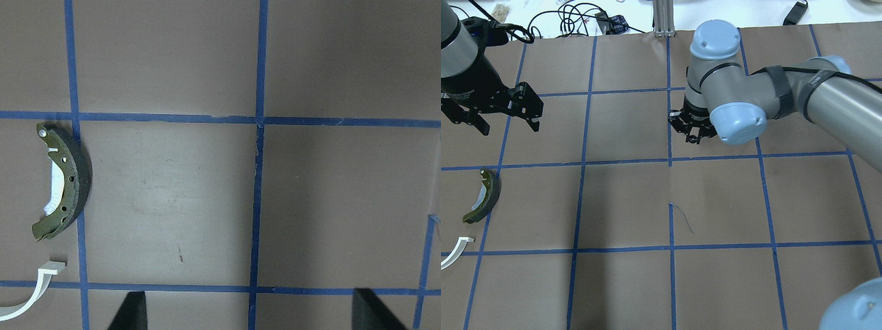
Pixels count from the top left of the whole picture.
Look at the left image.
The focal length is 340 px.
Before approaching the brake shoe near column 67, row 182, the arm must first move two hundred thirteen millimetres to the left and seventeen millimetres up.
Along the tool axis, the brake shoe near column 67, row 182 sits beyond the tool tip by two hundred seventy-seven millimetres.
